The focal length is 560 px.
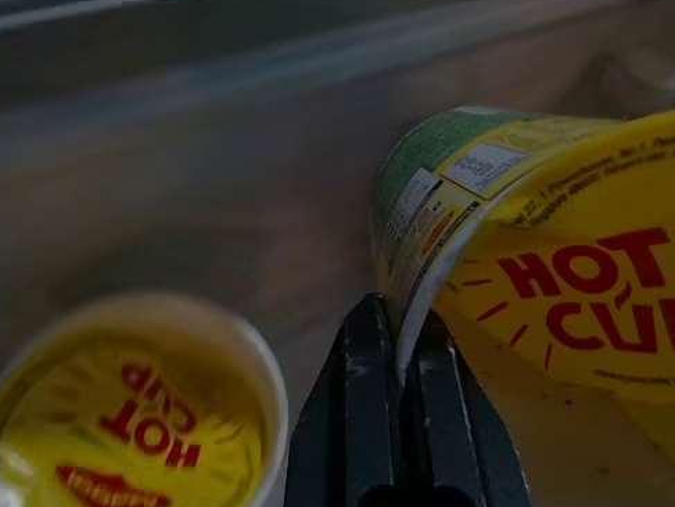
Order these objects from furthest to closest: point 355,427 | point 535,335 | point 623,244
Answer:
point 535,335
point 623,244
point 355,427

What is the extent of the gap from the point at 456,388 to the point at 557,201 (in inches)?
1.19

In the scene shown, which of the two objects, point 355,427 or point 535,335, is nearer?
point 355,427

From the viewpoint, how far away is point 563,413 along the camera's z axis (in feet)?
0.414

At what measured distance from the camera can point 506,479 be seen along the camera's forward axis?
0.065 m

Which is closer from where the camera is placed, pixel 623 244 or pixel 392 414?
pixel 392 414

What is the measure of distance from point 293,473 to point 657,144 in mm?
59

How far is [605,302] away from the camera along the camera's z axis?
10.9 cm

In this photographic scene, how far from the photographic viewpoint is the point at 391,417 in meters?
0.071

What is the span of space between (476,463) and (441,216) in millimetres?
36

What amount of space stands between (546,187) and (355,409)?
3.9cm

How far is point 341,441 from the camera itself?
7.0 cm

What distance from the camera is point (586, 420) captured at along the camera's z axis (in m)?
0.125

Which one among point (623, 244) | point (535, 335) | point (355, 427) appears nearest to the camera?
point (355, 427)

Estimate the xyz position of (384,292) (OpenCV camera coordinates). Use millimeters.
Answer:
(8, 7, 96)

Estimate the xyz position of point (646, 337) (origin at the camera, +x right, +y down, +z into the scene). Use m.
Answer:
(0.061, 0.017, 0.109)

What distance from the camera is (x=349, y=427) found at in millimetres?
69

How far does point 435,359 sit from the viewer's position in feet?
0.255

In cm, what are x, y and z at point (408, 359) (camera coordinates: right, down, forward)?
(1.0, 1.5, 7.7)

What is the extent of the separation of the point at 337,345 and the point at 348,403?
0.043 feet

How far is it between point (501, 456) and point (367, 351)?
0.022 metres

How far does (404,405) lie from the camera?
0.252ft

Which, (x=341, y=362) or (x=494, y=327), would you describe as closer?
(x=341, y=362)
